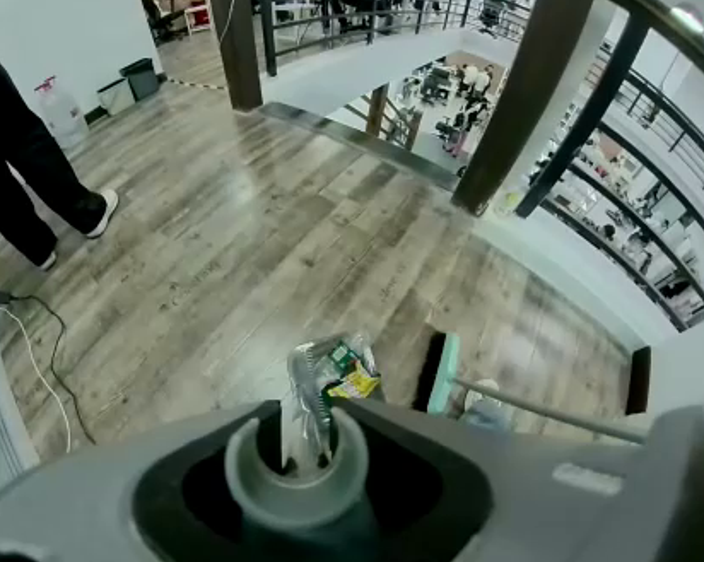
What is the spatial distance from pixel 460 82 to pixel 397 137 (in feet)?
12.139

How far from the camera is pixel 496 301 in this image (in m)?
0.933

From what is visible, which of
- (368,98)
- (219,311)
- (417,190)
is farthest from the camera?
(368,98)

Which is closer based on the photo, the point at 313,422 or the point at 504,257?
the point at 313,422

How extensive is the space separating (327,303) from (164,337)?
0.546 meters

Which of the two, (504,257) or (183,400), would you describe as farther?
(504,257)

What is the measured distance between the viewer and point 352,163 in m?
1.188

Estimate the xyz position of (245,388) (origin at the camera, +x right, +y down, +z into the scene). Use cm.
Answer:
(-29.5, 31.3, 66.0)

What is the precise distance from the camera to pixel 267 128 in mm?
1266

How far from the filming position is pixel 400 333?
32.19 inches

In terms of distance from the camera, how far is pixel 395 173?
1.192 metres

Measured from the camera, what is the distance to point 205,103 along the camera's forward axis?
139.3 cm

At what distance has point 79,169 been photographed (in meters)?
0.976

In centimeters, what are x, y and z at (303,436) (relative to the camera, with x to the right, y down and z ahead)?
(-11.8, 42.6, 63.1)

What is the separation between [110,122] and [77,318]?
5.692 feet

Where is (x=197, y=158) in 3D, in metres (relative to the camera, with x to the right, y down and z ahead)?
(-0.775, -0.649, 1.093)

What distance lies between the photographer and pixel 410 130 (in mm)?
4661

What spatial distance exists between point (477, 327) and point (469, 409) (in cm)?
27.6

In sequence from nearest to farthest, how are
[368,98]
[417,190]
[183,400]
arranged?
[183,400]
[417,190]
[368,98]

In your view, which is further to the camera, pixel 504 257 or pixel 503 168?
pixel 504 257

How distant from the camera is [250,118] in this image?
4.296ft

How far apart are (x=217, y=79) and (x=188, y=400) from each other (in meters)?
2.356

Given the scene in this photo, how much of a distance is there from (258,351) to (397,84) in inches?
273.45
